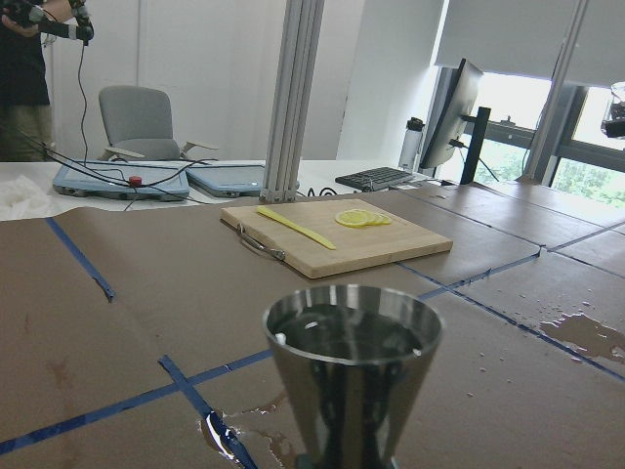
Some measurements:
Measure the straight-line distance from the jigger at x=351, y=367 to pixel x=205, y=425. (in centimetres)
Around 21.4 centimetres

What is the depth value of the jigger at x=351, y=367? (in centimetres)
Around 16.3 centimetres

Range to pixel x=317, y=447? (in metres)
Around 0.181 metres

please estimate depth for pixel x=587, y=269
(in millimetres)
Around 834 millimetres

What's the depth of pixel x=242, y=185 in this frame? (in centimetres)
Around 123.2 centimetres

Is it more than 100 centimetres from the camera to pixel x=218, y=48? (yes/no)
Yes

